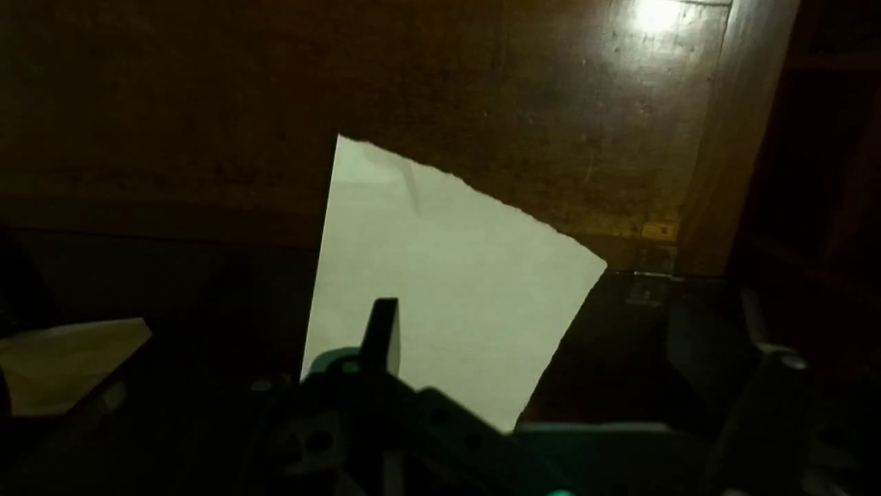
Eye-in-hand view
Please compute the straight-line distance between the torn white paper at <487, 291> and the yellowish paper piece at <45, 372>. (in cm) roughly 50.1 cm
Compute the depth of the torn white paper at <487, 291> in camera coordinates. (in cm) I'd estimate 52.9 cm.
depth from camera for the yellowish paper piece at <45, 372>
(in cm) The depth is 56.6 cm.
